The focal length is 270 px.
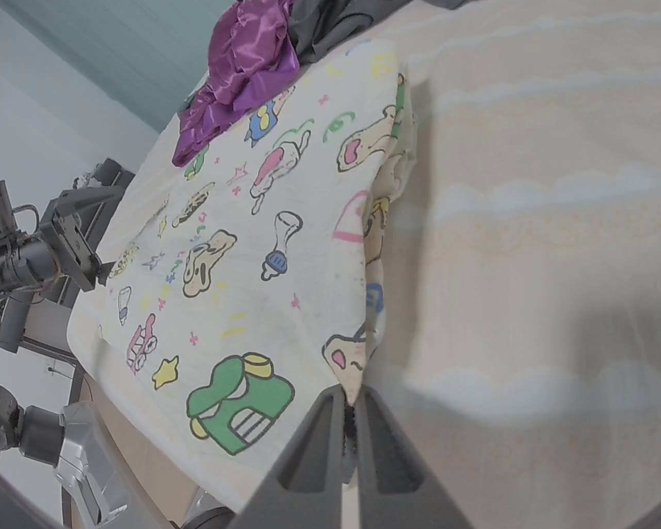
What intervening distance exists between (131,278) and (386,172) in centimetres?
21.9

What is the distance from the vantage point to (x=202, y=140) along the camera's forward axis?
1.171 ft

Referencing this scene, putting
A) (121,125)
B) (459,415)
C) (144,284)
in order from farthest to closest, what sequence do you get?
(121,125)
(144,284)
(459,415)

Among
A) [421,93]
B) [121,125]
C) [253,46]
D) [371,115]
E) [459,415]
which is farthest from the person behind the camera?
[121,125]

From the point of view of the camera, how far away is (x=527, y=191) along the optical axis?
0.094 metres

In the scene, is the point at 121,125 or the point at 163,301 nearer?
the point at 163,301

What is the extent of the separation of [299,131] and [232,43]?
0.289m

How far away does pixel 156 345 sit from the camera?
148mm

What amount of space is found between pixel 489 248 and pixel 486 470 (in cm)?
8.0

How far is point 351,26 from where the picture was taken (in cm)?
24.6

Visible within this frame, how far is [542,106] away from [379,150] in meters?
0.096

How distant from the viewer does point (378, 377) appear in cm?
10.1

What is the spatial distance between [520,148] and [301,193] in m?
0.108

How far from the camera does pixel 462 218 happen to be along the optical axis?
10.7 cm

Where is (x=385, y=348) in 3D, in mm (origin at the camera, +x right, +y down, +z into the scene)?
(22, 34, 104)

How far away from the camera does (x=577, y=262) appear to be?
7.4 centimetres

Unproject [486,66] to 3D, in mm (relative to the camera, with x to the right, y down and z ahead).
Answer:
(100, -127, 130)

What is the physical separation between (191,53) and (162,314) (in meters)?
1.996

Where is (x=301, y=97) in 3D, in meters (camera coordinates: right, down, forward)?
(-0.019, -0.106, 0.153)

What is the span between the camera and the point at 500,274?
0.090 m

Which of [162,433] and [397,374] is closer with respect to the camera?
[397,374]

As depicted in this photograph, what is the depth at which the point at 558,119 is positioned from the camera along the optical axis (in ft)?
0.306
